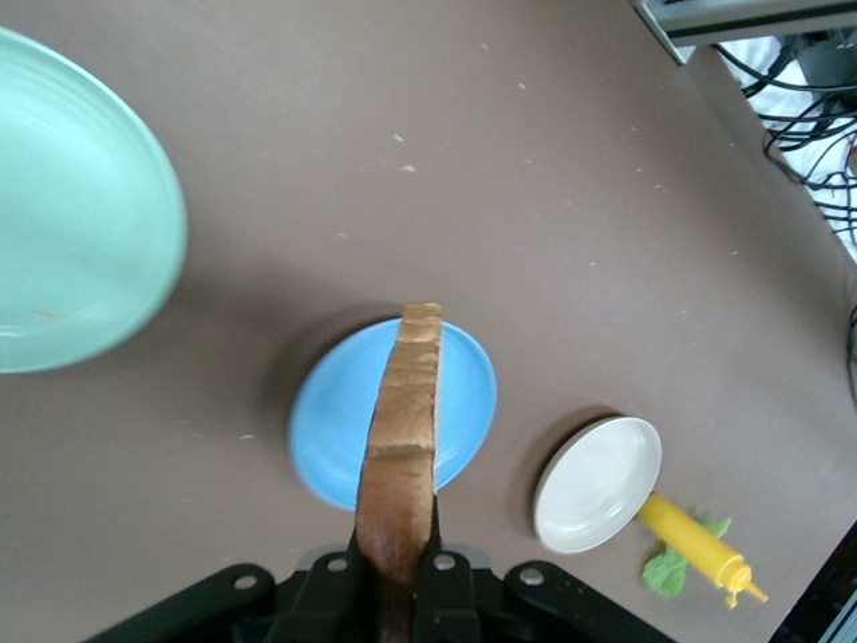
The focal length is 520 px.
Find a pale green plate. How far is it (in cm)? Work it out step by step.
Location: (94, 228)
Edges: (93, 77), (93, 355)
Size in the image = 355 - 77 = 278 px
Physical size ≈ 17.5 cm
Depth = focal length × physical size / size in the image = 520 × 17.5 / 278 = 32.7 cm
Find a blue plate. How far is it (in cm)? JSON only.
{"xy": [331, 414], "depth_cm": 45.8}
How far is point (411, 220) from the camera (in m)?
0.436
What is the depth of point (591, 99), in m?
0.467
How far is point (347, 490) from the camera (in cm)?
49.4
